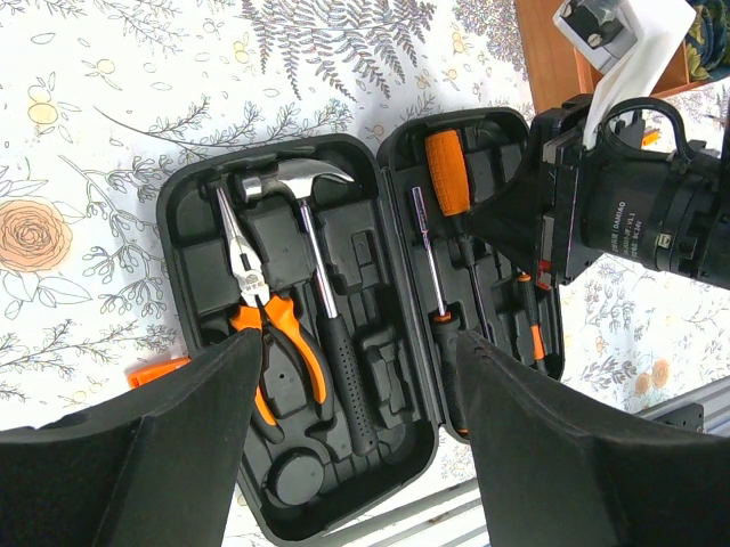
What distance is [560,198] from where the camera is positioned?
23.5cm

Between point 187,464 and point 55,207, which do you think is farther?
point 55,207

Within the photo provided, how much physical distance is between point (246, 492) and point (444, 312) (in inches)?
7.19

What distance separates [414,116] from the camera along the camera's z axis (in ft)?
1.127

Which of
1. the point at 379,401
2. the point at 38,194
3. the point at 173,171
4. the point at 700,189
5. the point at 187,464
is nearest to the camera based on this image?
the point at 187,464

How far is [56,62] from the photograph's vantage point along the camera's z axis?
0.232 meters

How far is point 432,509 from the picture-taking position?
1.253ft

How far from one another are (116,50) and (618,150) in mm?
277

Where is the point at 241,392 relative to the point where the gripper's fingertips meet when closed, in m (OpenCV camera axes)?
(-0.032, 0.013, -0.024)

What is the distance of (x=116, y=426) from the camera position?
6.8cm

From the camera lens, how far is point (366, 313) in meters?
0.316

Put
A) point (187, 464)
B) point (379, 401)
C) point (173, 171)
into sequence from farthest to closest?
point (379, 401) → point (173, 171) → point (187, 464)

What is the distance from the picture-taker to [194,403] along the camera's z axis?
9.1cm

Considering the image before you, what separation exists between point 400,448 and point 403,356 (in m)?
0.073

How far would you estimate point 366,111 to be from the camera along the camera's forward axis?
1.060 feet

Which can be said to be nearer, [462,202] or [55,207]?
[55,207]

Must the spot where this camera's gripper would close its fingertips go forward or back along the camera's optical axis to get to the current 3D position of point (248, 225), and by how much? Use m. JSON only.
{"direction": "forward", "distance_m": 0.112}

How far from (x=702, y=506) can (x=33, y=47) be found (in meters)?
0.312

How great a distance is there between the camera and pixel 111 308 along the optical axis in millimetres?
253

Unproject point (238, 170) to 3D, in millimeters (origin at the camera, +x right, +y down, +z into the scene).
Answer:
(-76, -65, 260)

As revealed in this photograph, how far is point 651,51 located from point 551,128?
0.056 metres

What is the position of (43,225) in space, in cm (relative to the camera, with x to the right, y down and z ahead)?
(-17.3, -2.9, 23.5)

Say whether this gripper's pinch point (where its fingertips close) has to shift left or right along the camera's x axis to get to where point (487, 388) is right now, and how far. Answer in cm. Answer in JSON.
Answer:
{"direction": "right", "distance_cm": 3.4}

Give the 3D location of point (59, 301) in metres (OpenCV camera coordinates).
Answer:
(-0.169, 0.012, 0.240)

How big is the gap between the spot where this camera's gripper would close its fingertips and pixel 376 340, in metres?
0.168

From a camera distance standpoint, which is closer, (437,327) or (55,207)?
(55,207)

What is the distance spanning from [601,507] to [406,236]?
10.41 inches
